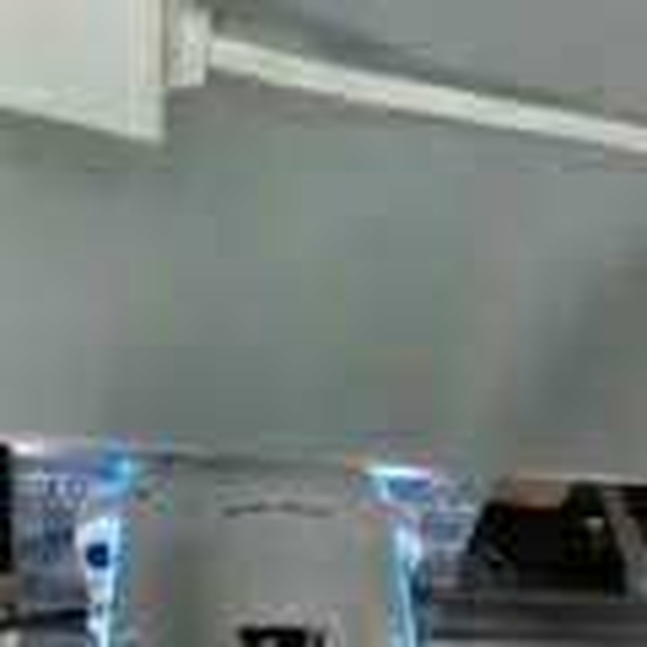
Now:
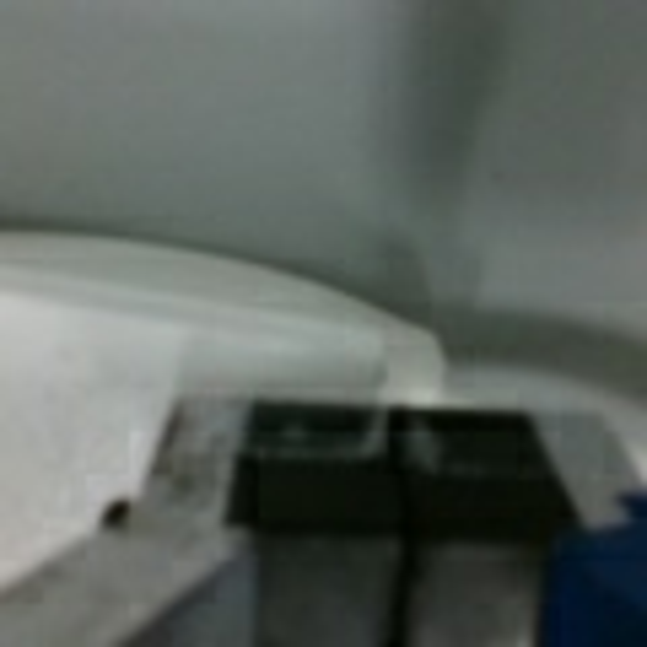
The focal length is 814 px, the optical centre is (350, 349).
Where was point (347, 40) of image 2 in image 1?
out of view
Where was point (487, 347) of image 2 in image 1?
[234, 13]
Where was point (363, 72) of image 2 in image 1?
out of view
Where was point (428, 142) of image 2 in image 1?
out of view
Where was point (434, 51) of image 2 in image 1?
out of view
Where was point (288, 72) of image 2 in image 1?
out of view
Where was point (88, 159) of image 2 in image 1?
out of view
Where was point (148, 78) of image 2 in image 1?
out of view
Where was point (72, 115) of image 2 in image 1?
out of view
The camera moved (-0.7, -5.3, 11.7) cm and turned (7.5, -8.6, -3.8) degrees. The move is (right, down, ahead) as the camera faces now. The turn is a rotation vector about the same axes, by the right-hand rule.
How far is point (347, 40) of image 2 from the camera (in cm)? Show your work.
Match in image 1: out of view, so can't triangulate
Estimated depth ≈ 7.3 cm
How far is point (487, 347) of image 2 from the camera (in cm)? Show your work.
Match in image 1: (234, 13)
Lens distortion: small
With the camera's turn undone = (234, 13) rotated by (-7.5, 8.6, 3.8) degrees = (377, 132)
Shift in y = 132 - 347 = -215 px
Pixels from centre = 132 - 349 = -217 px
Depth = (focal length * move down - pixels from centre * move ahead) / shift = (814 * (-5.3) - (-217) * 11.7) / (-215) = (-4314.2 - (-2538.9)) / (-215) = -1775.3 / (-215) = 8.3 cm
